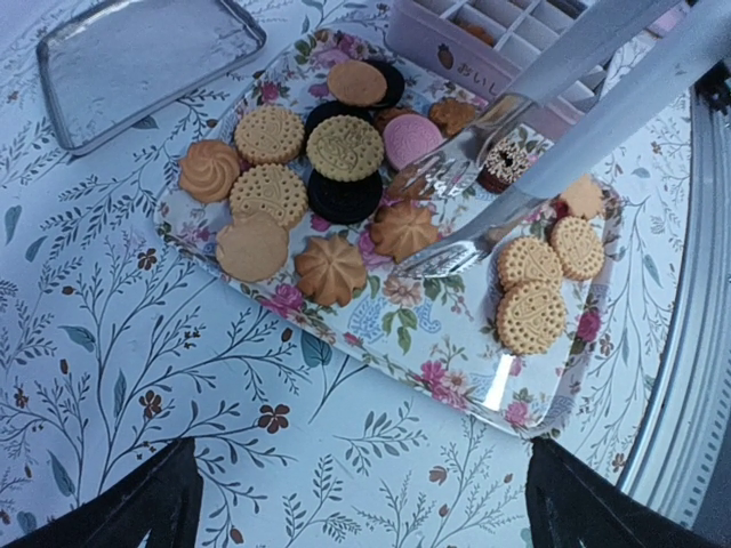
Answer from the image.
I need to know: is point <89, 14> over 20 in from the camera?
no

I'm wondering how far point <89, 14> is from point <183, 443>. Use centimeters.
approximately 41.9 cm

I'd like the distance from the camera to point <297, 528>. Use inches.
approximately 7.6 in

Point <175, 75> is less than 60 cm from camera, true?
yes

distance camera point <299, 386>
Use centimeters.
approximately 21.6 cm

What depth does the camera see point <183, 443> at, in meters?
approximately 0.087 m

